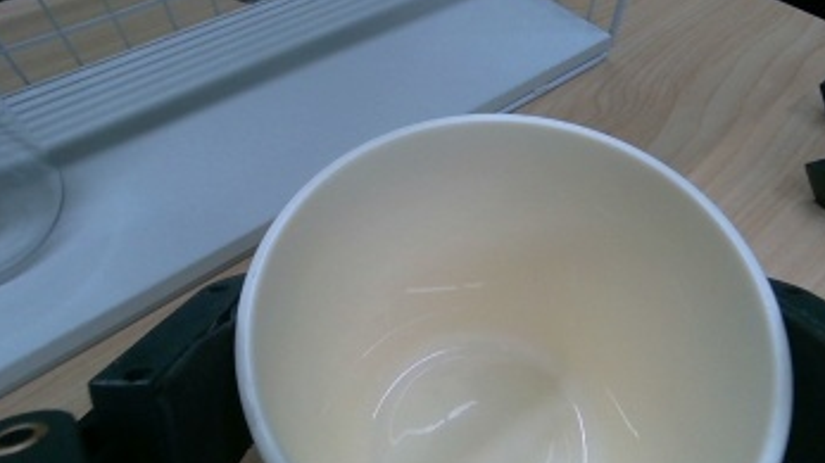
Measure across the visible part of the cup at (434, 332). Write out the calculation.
Real span ~ 7.8 cm
Endpoints: (238, 332), (785, 332)
Apparent span = 785 - 238 = 547 px
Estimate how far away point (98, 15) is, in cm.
32.0
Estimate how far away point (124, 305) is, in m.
0.188
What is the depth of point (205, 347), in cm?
7.1
